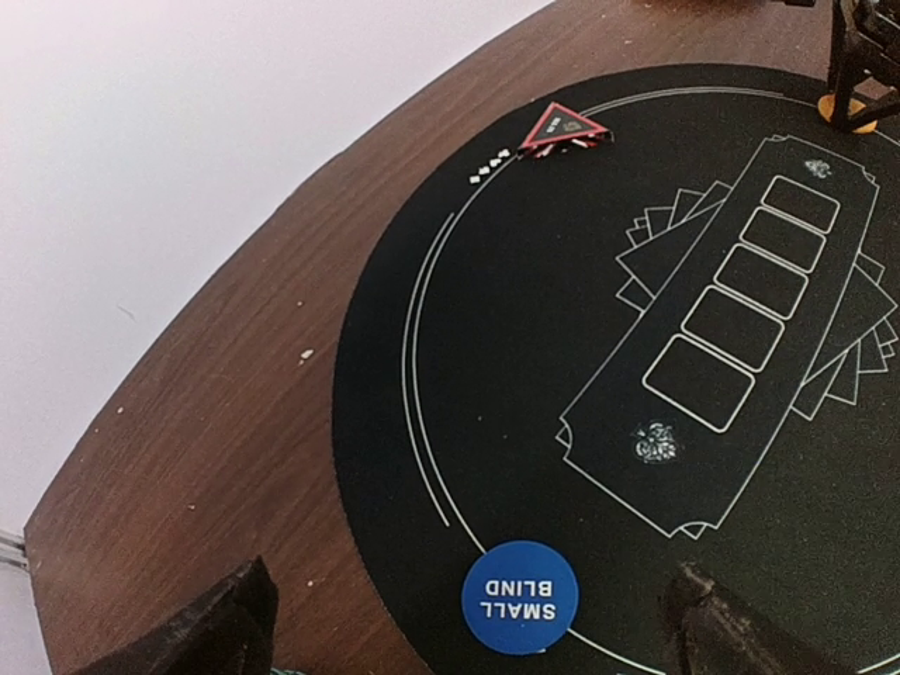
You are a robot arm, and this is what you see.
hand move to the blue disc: 2.2cm to the right, 7.7cm down, 5.5cm forward
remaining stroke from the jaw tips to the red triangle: 28.6cm
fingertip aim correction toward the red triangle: 6.8cm to the right, 10.6cm up
